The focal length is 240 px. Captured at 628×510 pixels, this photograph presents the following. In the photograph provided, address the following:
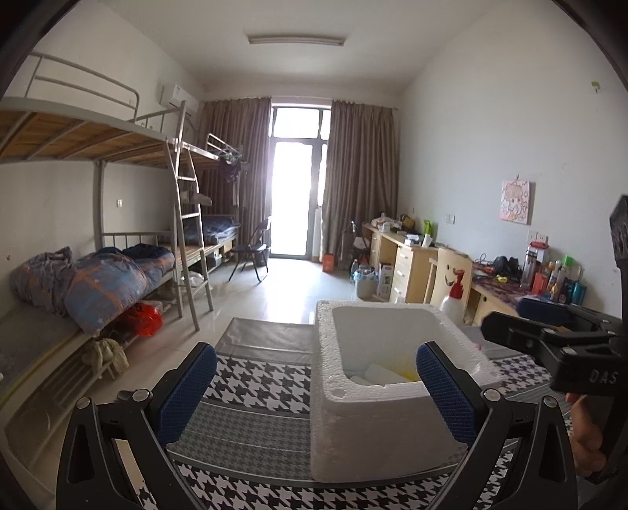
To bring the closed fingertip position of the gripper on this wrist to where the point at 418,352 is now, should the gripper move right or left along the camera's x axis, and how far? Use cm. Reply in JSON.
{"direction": "right", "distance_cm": 5.1}

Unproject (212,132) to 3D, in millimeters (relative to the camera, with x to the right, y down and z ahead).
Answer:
(-1736, -2350, 3280)

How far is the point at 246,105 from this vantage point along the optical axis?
10.406 ft

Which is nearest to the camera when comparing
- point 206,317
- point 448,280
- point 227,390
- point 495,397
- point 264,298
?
point 495,397

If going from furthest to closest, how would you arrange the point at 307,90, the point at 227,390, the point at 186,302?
1. the point at 307,90
2. the point at 186,302
3. the point at 227,390

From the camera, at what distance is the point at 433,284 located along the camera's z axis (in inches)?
58.70

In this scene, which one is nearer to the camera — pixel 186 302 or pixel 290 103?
pixel 186 302

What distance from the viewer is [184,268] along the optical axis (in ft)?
5.25

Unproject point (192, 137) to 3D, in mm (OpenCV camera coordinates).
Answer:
(-2066, -2274, 3198)

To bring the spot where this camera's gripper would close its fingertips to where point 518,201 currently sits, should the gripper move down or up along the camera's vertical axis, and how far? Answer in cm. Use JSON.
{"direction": "up", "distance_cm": 52.9}

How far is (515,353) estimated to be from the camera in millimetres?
444

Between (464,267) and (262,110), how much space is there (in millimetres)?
3753

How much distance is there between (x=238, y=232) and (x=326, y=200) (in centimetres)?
148.0

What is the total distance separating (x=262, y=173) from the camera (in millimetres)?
3508

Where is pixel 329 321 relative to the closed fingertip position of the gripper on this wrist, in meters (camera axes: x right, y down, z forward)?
(0.016, 0.019, 0.134)

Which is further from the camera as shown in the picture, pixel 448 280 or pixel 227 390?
pixel 448 280

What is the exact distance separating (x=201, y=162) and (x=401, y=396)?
306.0 cm

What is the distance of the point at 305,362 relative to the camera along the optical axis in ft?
1.44

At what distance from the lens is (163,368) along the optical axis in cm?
125.0

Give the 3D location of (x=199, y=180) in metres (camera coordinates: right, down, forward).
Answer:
(-1.934, -1.547, 3.479)

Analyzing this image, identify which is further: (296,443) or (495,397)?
(296,443)

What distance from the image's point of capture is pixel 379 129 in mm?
3375

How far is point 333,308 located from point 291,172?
381.8 centimetres

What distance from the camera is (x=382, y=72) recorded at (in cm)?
257.5

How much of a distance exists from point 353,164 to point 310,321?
2655mm

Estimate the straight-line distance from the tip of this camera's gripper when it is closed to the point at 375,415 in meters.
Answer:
0.09

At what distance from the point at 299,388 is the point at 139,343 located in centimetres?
170.1
